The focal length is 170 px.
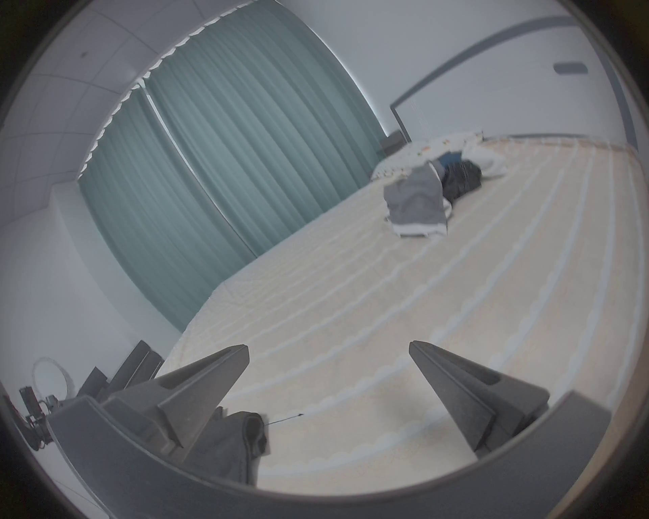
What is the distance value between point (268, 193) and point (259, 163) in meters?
0.27

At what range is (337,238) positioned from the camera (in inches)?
26.09

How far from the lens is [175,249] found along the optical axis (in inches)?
58.40

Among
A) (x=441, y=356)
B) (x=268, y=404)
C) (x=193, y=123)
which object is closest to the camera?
(x=441, y=356)

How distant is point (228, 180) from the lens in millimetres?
1365

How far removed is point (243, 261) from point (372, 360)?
170.1cm

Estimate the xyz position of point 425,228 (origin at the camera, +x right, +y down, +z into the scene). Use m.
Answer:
(0.222, -0.070, 0.349)

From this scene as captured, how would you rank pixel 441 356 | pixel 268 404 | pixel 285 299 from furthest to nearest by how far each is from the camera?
pixel 285 299 > pixel 268 404 > pixel 441 356

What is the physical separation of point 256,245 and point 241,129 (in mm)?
1072

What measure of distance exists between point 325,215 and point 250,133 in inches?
40.20

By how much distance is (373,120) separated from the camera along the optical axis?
4.385 ft

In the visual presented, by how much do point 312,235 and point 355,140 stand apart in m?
1.12

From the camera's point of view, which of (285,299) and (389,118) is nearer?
(285,299)

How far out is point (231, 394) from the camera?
28.4 cm

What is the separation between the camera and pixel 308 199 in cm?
154.0

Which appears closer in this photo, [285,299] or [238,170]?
[285,299]

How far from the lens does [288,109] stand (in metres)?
1.20

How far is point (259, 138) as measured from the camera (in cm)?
126.8

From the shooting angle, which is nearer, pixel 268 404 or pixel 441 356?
pixel 441 356

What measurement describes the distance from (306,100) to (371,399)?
185.9 cm

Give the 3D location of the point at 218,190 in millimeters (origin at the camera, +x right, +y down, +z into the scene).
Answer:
(-952, -634, 1377)

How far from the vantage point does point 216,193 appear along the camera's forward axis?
138.5 cm

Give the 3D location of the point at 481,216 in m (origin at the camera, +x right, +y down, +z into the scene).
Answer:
(0.337, -0.094, 0.290)
